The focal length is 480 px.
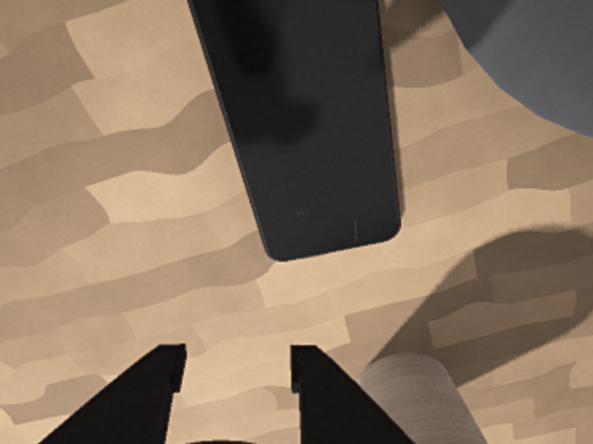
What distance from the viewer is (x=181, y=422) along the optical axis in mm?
328

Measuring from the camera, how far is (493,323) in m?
0.292

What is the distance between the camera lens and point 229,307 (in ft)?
0.885

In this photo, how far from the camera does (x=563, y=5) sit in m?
0.181

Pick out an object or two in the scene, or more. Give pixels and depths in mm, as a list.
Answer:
- phone (302,83): 192 mm

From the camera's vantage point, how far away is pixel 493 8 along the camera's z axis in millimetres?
173

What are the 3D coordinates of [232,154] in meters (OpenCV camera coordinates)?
(-0.030, -0.031, 0.216)

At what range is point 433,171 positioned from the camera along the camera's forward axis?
0.229m

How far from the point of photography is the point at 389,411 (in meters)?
0.270

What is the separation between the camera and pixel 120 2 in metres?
0.177
